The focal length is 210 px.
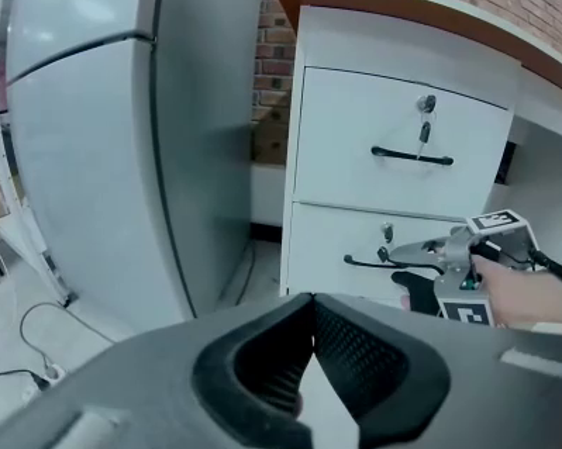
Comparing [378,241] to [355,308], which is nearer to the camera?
[355,308]

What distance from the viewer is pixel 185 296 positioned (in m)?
0.445

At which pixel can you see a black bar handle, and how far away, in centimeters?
[413,156], 22.6 centimeters

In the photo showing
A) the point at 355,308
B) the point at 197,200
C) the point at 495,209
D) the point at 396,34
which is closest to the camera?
the point at 355,308

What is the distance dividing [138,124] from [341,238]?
1.100ft

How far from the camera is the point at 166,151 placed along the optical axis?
0.327 meters

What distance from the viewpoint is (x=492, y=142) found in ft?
0.656

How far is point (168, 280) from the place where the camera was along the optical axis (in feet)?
1.260

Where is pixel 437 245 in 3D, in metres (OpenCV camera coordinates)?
(0.209, 0.035, 0.246)

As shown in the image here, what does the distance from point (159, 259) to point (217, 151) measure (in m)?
0.299

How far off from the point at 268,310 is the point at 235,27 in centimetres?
64.2

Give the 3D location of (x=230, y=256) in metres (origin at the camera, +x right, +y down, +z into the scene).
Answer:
(-0.171, 0.110, 0.729)

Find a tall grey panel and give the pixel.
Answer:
[100, 102]

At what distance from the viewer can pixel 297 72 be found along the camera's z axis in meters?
0.222

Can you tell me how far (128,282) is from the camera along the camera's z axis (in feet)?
1.371

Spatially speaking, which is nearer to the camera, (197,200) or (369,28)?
(369,28)

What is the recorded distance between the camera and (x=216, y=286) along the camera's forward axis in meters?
0.629

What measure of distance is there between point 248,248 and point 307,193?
0.667m

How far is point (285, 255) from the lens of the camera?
0.371m
